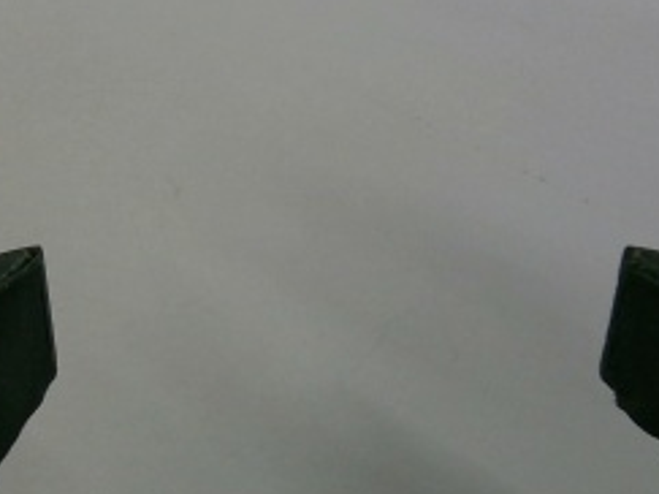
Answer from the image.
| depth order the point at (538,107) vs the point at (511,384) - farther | The point at (538,107) |
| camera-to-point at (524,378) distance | 150 mm |
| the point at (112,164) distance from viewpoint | 185 mm |
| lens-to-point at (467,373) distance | 150 mm |
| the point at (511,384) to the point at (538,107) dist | 113 mm |
